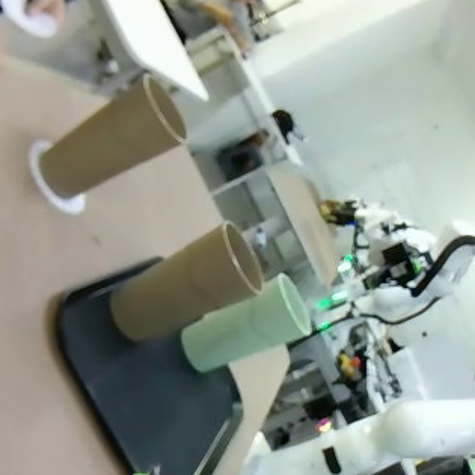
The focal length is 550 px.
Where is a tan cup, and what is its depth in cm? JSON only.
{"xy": [130, 131], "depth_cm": 54.3}
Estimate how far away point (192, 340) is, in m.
0.726
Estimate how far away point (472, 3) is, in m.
3.357
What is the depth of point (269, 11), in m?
3.781
